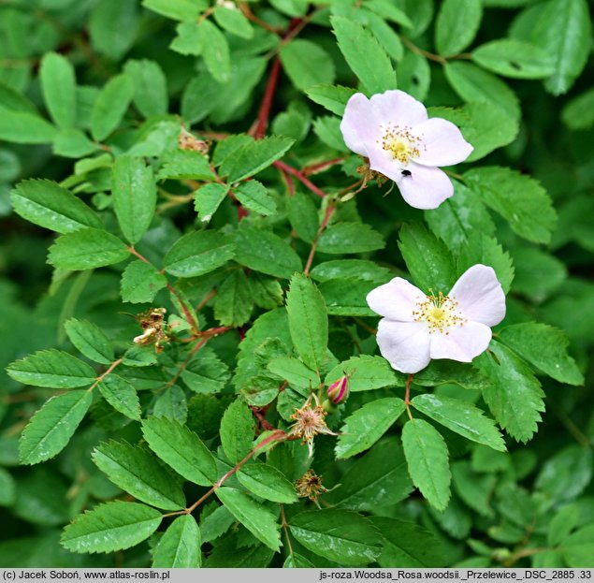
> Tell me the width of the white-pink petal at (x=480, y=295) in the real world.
1.9cm.
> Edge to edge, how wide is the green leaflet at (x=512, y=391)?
1.7cm.
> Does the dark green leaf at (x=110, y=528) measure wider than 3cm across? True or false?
False.
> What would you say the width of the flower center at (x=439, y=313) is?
1.6cm.
